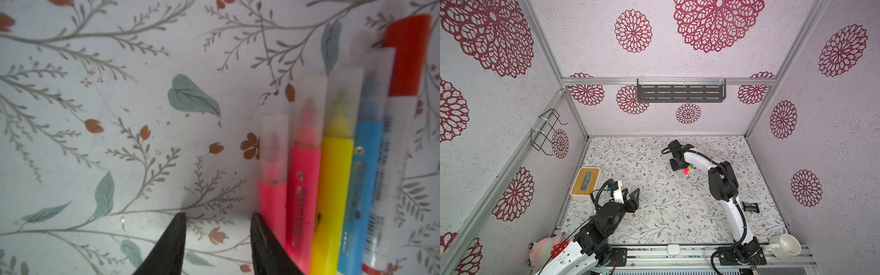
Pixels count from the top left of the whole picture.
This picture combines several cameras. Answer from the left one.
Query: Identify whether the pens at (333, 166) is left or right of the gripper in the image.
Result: Right
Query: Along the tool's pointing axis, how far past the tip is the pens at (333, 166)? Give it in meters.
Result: ~0.008m
